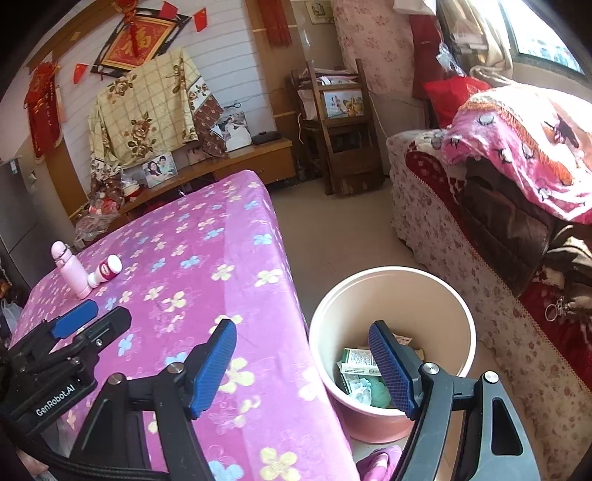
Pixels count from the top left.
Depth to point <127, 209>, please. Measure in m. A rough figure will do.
1.21 metres
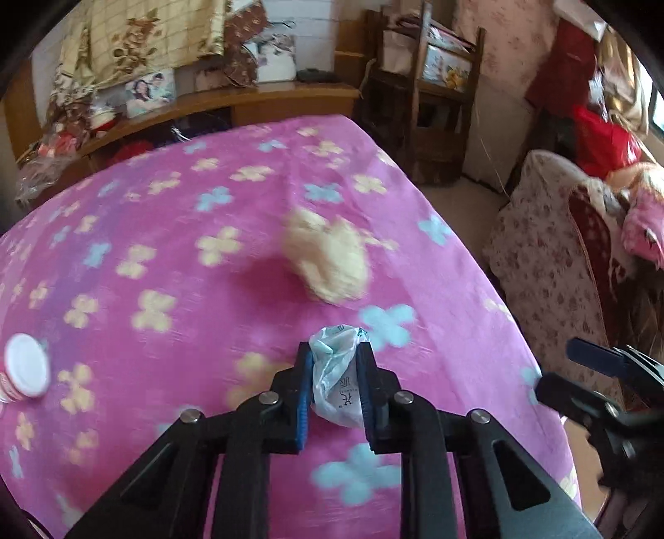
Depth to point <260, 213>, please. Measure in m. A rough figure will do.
0.22 metres
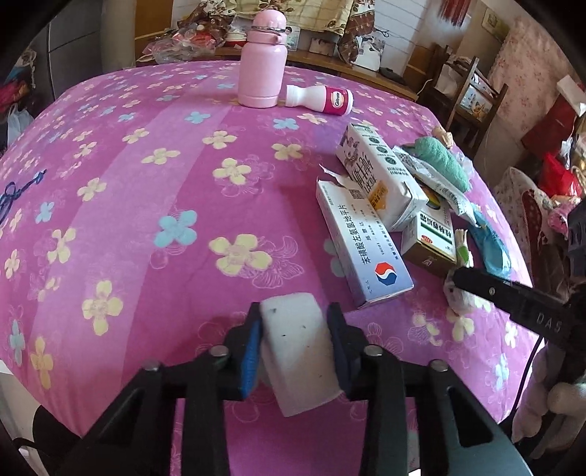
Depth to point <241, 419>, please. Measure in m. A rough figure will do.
0.10 metres
